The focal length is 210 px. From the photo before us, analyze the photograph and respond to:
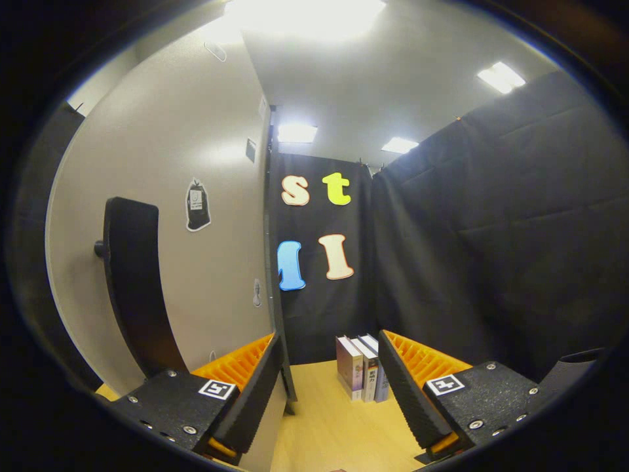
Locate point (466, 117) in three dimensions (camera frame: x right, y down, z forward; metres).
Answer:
(0.638, -0.607, 0.609)

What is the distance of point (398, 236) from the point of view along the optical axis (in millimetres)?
1158

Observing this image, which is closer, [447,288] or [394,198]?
[447,288]

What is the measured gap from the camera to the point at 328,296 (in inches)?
46.54

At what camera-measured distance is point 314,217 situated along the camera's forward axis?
1337 millimetres

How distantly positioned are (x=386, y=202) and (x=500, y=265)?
2.946 feet

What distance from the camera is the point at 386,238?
1257 mm

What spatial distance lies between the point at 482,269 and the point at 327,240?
0.891 meters

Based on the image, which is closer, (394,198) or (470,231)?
(470,231)

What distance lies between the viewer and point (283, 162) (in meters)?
1.412

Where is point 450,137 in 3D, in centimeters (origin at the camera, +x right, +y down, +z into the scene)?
(60.5, -53.2, 73.7)

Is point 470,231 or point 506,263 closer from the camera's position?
point 506,263

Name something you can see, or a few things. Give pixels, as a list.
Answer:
- wooden tabletop (326, 426)
- curved black handle (133, 288)
- cabinet door (202, 216)

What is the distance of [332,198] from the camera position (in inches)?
56.27

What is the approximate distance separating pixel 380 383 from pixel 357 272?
0.875m

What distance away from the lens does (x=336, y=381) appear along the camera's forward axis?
59.7 cm

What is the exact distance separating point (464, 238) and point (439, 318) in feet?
1.361

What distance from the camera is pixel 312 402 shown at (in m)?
0.466
